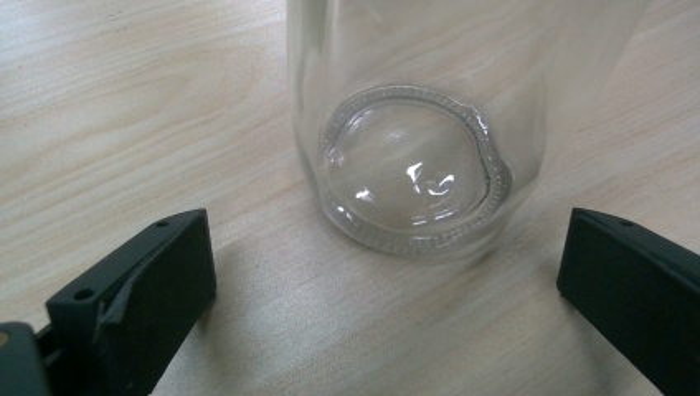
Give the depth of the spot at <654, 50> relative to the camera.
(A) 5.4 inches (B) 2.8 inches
(A)
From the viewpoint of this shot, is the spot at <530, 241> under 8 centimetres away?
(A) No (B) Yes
(A)
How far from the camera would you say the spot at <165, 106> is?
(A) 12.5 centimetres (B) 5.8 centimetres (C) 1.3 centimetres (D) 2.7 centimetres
(A)
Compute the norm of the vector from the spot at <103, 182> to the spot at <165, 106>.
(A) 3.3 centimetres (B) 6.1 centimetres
(A)
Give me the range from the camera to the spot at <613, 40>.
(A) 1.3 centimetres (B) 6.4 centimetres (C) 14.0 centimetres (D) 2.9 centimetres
(C)
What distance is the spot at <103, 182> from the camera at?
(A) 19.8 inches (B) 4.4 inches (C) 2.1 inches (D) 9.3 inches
(B)
